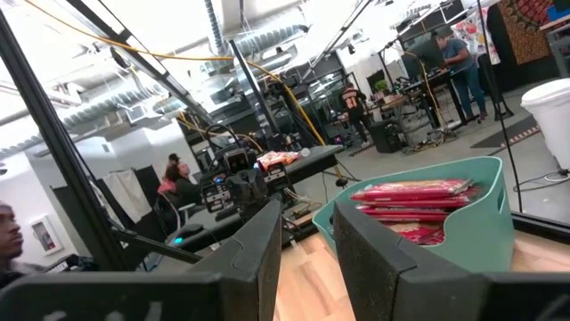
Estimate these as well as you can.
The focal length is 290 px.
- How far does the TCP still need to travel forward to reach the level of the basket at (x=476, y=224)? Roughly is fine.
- Estimated 18 centimetres.
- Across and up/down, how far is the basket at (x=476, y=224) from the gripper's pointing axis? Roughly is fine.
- Move the gripper 21 centimetres right and 12 centimetres down.
